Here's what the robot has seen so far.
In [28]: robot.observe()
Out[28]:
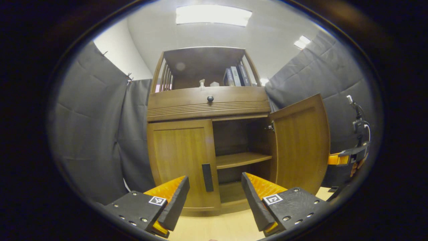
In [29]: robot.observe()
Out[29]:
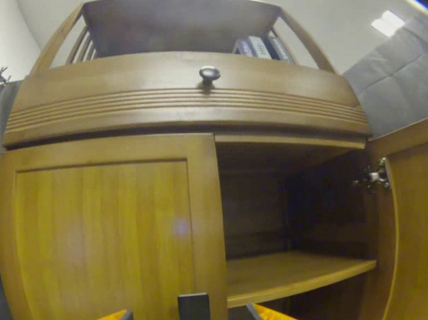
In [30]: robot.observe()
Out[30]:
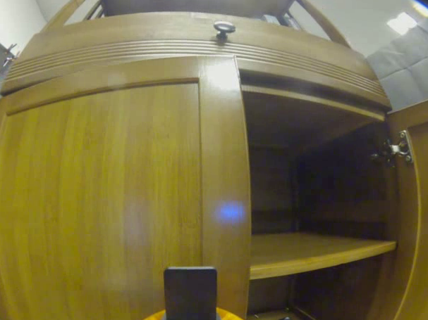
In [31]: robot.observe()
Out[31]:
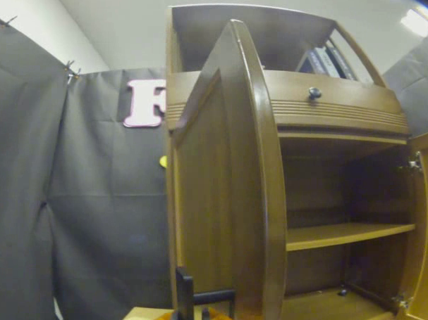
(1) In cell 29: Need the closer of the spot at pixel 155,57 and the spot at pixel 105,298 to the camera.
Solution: The spot at pixel 105,298.
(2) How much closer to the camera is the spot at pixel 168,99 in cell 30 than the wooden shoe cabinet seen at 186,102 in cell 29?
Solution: 1 in.
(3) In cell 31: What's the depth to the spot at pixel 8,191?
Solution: 11 in.
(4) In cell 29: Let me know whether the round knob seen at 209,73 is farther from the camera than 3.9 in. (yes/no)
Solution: Yes.
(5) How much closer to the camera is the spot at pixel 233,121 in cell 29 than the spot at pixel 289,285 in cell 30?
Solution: 4 in.
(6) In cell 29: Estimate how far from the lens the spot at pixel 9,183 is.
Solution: 4 in.
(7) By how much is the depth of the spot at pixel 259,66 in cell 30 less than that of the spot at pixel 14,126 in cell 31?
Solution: 8 in.
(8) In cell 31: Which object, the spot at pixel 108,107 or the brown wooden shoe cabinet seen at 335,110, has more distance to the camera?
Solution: The spot at pixel 108,107.
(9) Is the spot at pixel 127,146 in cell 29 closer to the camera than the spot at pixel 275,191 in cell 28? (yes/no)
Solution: No.
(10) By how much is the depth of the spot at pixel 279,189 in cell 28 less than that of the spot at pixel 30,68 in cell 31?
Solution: 12 in.
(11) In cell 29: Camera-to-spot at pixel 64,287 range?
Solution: 4 in.
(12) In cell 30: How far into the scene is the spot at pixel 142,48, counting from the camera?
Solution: 5 in.
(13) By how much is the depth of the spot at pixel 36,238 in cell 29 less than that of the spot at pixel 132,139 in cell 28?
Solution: 11 in.
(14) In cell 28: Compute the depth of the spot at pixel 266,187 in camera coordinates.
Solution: 3 in.
